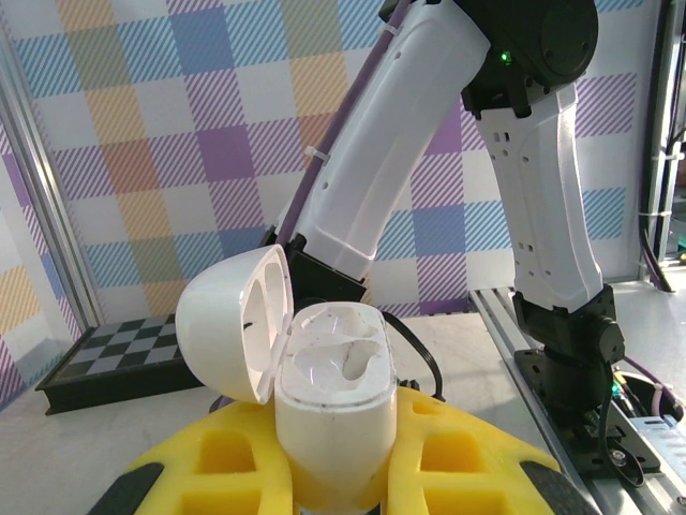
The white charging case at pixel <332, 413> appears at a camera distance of 59 mm.
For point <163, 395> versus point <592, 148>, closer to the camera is point <163, 395>.
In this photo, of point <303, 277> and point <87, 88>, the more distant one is point <87, 88>.
